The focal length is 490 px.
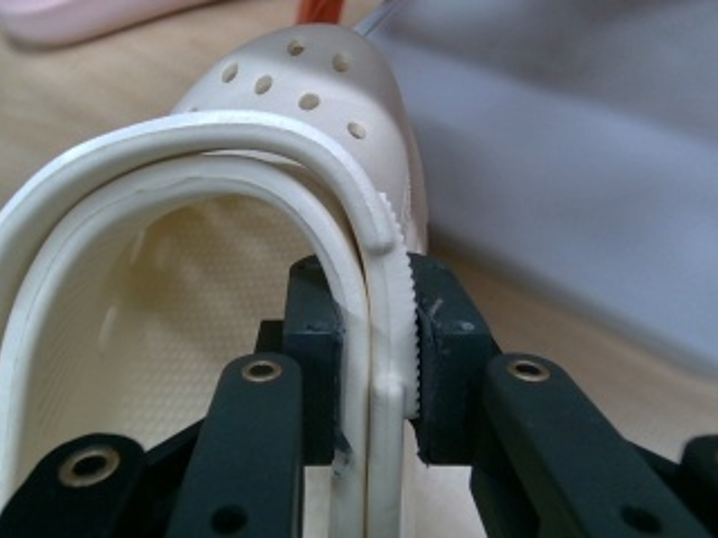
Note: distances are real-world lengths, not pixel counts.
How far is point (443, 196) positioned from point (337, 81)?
0.305ft

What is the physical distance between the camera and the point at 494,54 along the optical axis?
27.1 centimetres

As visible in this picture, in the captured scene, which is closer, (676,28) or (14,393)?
(14,393)

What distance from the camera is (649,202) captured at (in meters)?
0.213

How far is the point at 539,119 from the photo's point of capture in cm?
24.4

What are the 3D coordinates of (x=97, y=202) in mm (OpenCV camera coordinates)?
(-46, -12, 83)

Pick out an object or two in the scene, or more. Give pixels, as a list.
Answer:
- cream clog (189,279)

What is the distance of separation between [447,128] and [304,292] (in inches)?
7.15

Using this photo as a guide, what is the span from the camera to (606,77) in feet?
0.839

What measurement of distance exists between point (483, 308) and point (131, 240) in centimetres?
14.3

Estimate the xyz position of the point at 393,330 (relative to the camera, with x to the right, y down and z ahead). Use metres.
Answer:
(0.006, 0.010, 0.082)

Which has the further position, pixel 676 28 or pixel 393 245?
pixel 676 28

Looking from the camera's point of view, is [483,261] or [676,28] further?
[676,28]

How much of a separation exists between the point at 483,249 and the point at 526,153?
5.9 cm

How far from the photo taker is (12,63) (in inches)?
12.56

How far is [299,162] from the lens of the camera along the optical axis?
0.082 m

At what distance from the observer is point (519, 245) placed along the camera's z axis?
20.7 centimetres

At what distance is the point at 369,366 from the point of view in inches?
3.23
